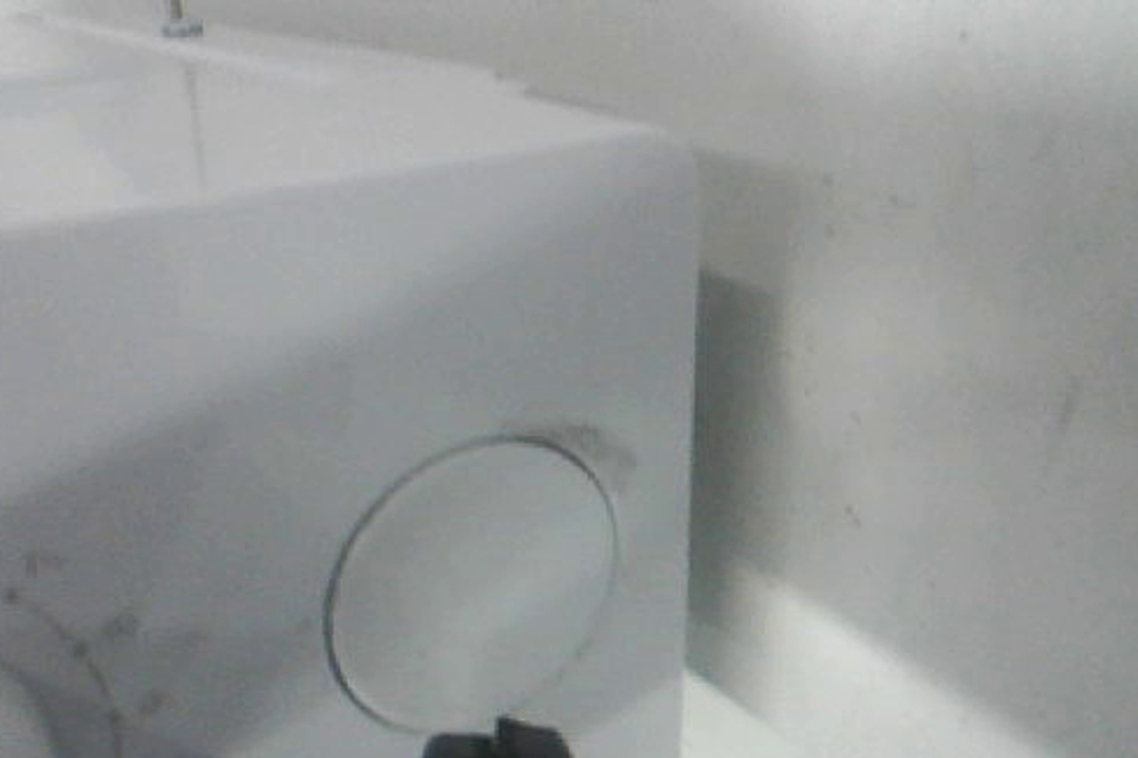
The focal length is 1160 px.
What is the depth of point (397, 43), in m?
0.22
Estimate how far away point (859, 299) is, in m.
0.13
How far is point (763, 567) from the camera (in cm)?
15.9
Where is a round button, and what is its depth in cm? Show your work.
Location: (472, 584)
Opposite edges: (341, 682), (600, 487)
Apparent size = √((600 − 341)² + (682 − 487)²) = 324 px
True size ≈ 3.7 cm
Depth = focal length × true size / apparent size = 1160 × 3.7 / 324 = 13.2 cm
